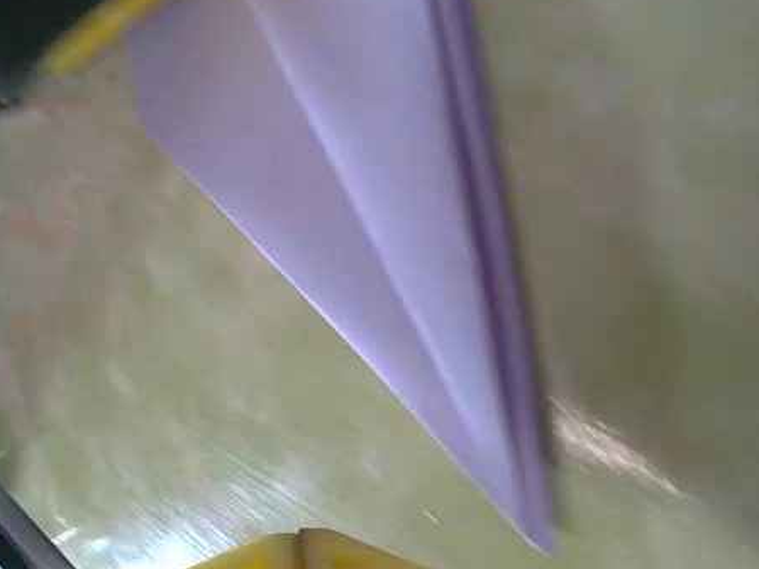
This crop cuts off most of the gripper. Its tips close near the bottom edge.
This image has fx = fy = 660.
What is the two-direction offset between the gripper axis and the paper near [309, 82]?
right 0.3 centimetres, up 5.7 centimetres
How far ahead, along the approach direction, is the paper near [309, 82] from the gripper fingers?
7.2 centimetres
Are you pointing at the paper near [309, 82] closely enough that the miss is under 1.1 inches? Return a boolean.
false
